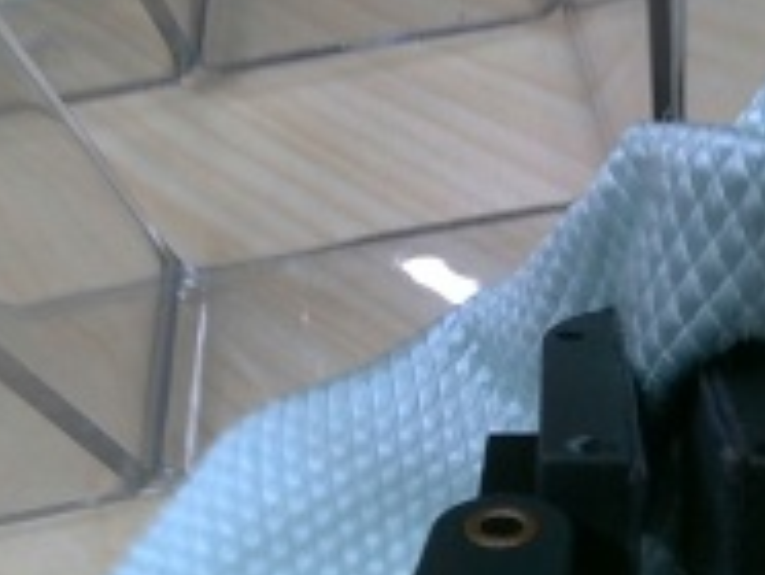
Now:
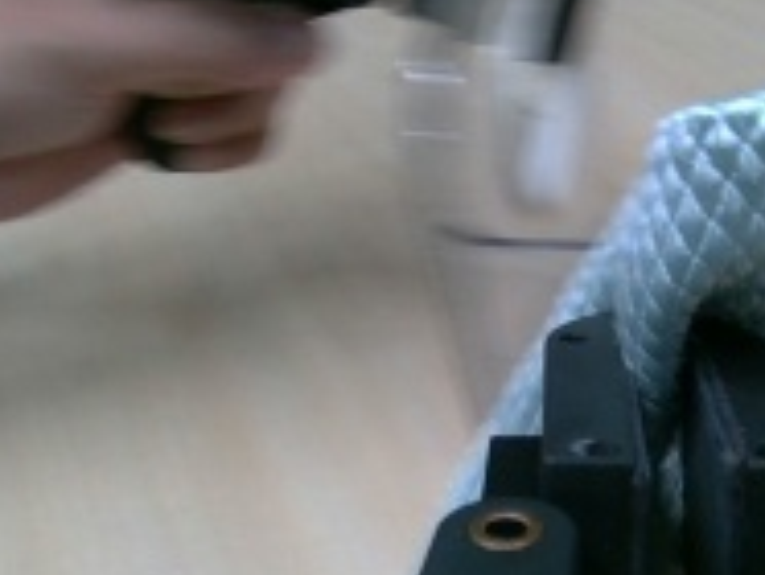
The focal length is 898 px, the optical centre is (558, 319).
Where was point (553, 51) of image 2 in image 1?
moved
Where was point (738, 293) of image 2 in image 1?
moved
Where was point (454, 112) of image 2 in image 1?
out of view
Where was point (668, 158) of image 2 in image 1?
moved
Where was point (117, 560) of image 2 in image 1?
out of view
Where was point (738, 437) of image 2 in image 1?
on the gripper
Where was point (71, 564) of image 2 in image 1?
out of view
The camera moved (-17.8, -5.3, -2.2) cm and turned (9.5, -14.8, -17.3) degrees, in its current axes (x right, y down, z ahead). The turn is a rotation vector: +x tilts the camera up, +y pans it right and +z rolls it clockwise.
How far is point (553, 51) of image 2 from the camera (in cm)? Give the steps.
Match in image 1: it moved, so can't triangulate
Depth ~ 19.3 cm
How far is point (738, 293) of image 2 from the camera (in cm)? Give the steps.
Match in image 1: it moved, so can't triangulate
Depth ~ 9.1 cm
